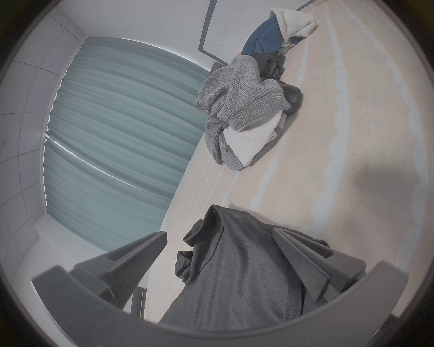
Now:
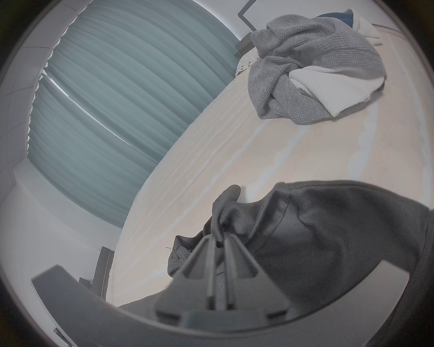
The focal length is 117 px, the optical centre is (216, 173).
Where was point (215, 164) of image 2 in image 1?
[200, 204]
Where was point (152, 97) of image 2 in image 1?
[153, 145]
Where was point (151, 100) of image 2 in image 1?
[152, 148]
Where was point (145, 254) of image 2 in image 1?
[168, 277]
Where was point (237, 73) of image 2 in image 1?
hidden
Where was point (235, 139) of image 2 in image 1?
[209, 183]
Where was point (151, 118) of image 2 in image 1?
[156, 163]
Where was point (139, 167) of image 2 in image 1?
[156, 207]
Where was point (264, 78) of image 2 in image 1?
[210, 139]
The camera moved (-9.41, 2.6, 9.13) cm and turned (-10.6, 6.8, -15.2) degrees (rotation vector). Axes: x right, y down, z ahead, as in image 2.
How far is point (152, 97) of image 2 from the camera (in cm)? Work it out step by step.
Same point in image 1: (153, 145)
Lens distortion: too large to triangulate
Depth by eye ≈ 96.3 cm
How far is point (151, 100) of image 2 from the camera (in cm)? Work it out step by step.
Same point in image 1: (152, 148)
Lens distortion: too large to triangulate
Depth by eye ≈ 97.2 cm
